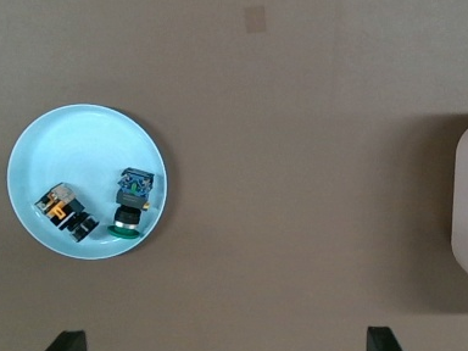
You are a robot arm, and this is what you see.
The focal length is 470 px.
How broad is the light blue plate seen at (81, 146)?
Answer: Approx. 18.2 centimetres
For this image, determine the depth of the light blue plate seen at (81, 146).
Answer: Approx. 55.5 centimetres
